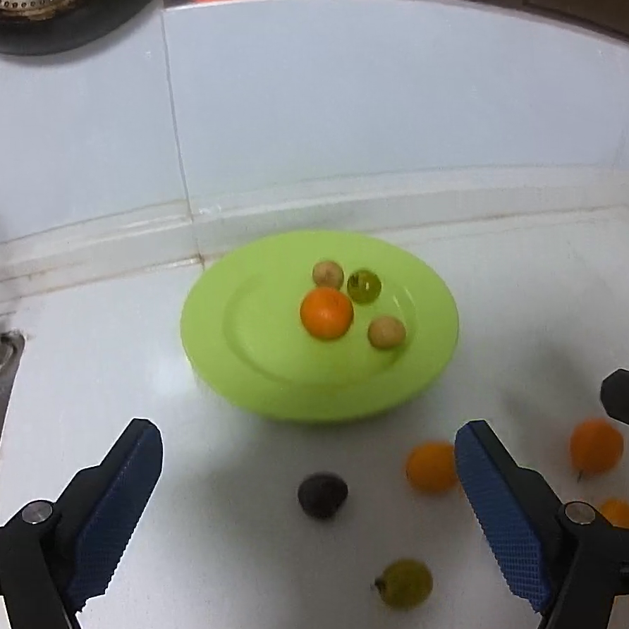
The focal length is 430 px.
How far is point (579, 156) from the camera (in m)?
0.478
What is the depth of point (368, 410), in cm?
27.2
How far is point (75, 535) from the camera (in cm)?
6.4
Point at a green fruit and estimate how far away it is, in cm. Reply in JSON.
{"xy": [405, 583], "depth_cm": 18.2}
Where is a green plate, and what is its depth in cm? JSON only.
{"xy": [248, 344], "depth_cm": 33.5}
